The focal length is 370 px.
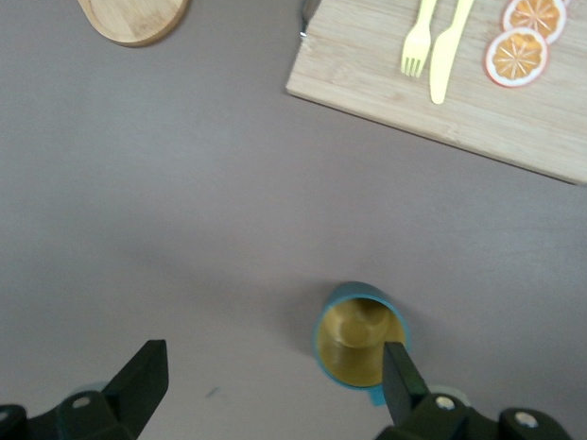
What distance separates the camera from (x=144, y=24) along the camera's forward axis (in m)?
0.444

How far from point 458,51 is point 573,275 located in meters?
0.262

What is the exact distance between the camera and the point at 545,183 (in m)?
0.380

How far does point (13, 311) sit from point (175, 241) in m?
0.238

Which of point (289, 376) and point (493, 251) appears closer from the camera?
point (493, 251)

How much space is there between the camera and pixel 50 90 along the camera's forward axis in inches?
18.61

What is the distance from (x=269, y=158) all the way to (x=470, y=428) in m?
0.361

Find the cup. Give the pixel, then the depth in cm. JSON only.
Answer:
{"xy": [358, 336], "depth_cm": 40.0}

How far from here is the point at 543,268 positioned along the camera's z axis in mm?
378

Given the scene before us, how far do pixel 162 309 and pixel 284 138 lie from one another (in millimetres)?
251

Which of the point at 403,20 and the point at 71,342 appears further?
the point at 71,342

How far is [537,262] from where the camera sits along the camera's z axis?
379 millimetres

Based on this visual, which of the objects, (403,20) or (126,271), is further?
(126,271)

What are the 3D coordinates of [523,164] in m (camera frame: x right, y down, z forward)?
(0.237, -0.057, 0.374)

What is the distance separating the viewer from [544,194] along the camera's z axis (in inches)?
14.96

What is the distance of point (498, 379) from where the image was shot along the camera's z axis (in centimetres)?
38.0

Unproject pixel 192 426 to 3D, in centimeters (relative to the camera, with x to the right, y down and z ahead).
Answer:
(-12.0, 24.4, 42.9)

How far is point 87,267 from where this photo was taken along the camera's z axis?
1.496 ft
